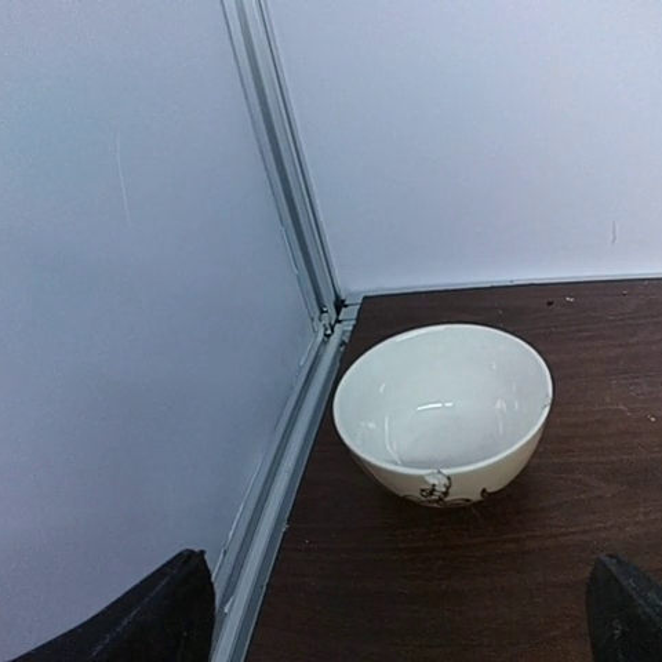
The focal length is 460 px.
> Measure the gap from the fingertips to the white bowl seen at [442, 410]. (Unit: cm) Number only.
19.9
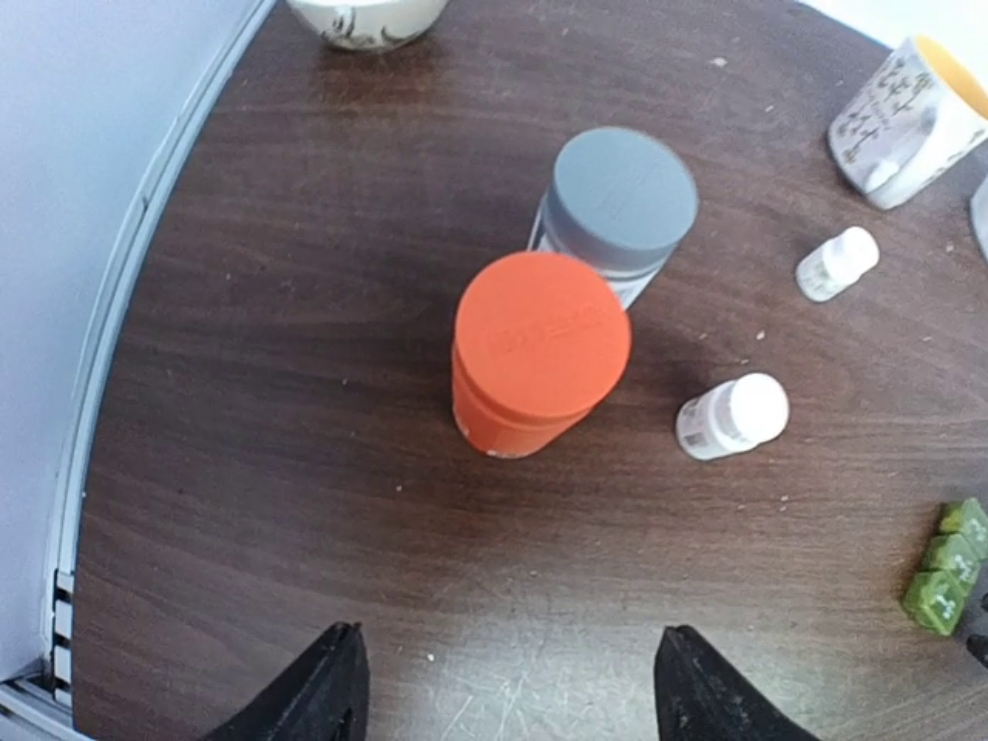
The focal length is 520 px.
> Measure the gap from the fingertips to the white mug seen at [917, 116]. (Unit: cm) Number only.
37.7
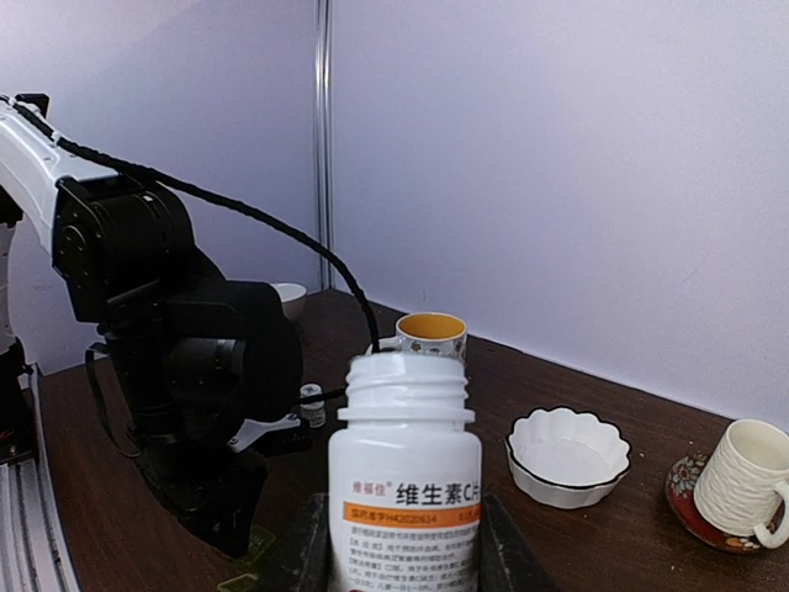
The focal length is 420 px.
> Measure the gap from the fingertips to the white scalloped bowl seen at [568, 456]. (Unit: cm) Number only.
40.5
